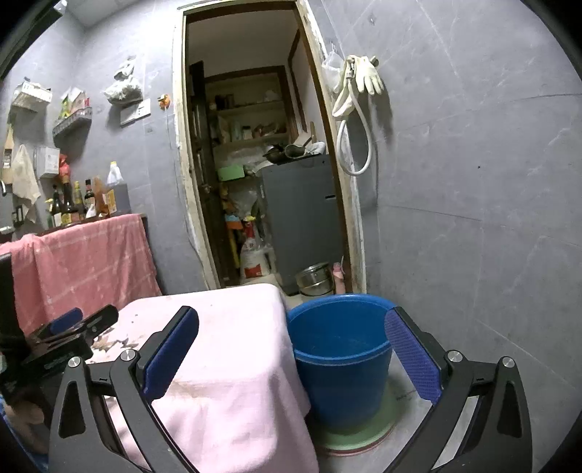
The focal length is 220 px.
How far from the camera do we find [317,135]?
1.68 metres

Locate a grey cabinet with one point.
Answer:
[301,218]

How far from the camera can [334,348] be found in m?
0.57

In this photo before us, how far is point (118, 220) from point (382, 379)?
90.5cm

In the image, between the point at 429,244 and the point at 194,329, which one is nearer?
the point at 194,329

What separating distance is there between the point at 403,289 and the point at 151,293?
106.7cm

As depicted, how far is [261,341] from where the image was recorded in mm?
318

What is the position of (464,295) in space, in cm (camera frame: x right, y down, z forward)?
(54.5, 16.7, 52.0)

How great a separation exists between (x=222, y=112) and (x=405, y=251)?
2.10 meters

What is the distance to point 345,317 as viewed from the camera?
0.56m

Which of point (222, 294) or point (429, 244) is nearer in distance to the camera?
point (222, 294)

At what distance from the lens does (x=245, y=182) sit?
2.05 metres

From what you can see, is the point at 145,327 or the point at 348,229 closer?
the point at 145,327

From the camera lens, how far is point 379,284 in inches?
43.61

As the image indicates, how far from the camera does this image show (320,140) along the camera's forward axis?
1.63m

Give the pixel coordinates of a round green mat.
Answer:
(367, 433)

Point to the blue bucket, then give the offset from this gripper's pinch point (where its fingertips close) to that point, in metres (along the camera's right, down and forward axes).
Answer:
(338, 364), offset (0.081, 0.163, 0.191)

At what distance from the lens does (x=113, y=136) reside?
0.74m

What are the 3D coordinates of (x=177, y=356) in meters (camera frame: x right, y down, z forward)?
(-0.048, 0.050, 0.080)

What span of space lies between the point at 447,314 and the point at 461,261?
0.688 feet
